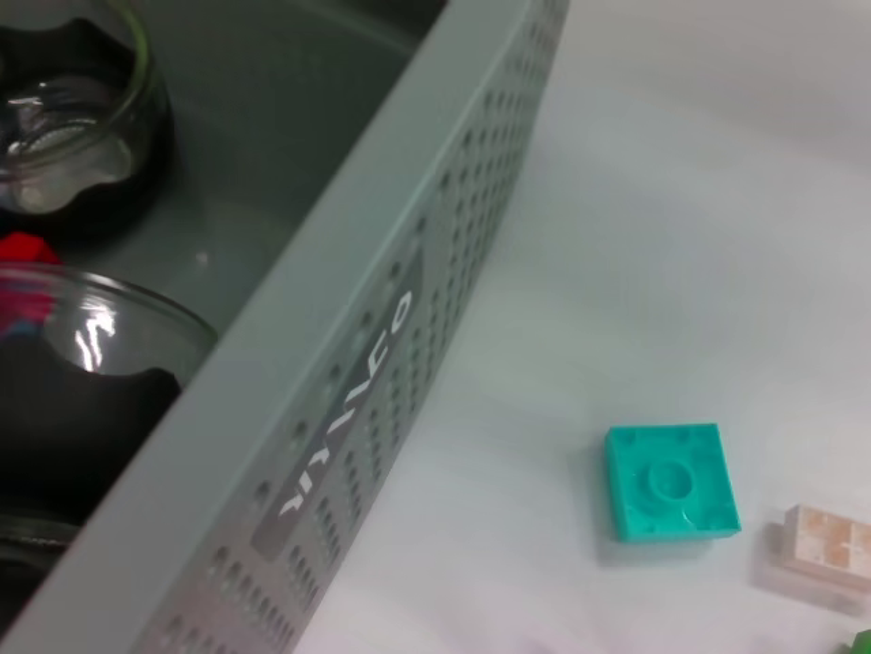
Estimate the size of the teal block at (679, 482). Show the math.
Real span ≈ 3.3 cm
Opposite edges: (610, 485), (728, 480)
Span in the image = √((728 − 610)² + (485 − 480)²) = 118 px
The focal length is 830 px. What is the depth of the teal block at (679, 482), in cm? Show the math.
Distance from the camera = focal length × real span ÷ span in the image = 830 × 3.3 ÷ 118 = 23.2 cm
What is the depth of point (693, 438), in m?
0.242
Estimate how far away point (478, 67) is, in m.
0.107
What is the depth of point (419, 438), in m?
0.247
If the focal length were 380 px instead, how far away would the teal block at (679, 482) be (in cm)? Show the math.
Distance from the camera = focal length × real span ÷ span in the image = 380 × 3.3 ÷ 118 = 10.6 cm
